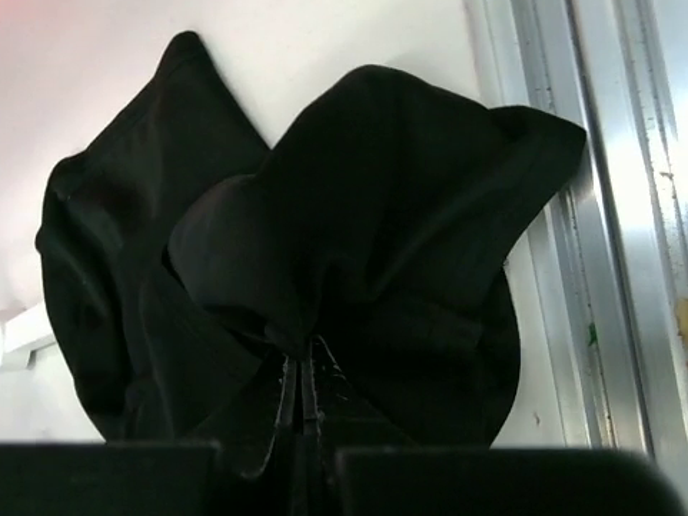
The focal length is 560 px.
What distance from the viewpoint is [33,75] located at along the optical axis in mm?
452

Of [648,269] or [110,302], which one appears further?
[110,302]

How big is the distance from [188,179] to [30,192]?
26.9 centimetres

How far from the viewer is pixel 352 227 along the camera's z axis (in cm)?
17.8

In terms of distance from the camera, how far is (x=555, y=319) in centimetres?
18.0

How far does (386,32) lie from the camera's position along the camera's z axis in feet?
0.709

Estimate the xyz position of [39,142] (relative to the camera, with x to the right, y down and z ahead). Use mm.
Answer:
(-255, -97, 453)

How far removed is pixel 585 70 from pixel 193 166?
192 millimetres

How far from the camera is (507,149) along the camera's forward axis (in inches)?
6.91

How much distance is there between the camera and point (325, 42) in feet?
0.776

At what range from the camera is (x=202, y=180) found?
28.5 cm

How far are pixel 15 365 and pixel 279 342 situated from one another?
47.2 cm

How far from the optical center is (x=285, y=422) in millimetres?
85

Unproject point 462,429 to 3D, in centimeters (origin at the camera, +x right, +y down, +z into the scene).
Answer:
(3.8, 5.5, 17.9)

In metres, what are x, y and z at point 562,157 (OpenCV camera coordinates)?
(0.064, -0.030, 0.169)

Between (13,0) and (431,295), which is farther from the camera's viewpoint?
(13,0)

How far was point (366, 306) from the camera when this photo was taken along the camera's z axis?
0.182m

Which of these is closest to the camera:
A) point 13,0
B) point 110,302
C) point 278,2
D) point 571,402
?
point 571,402

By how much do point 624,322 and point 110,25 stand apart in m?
0.347

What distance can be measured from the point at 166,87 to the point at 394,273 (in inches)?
7.76

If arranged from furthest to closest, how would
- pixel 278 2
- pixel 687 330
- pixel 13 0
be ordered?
pixel 13 0 > pixel 278 2 > pixel 687 330

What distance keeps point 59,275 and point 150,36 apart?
0.175m

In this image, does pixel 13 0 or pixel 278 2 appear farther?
pixel 13 0
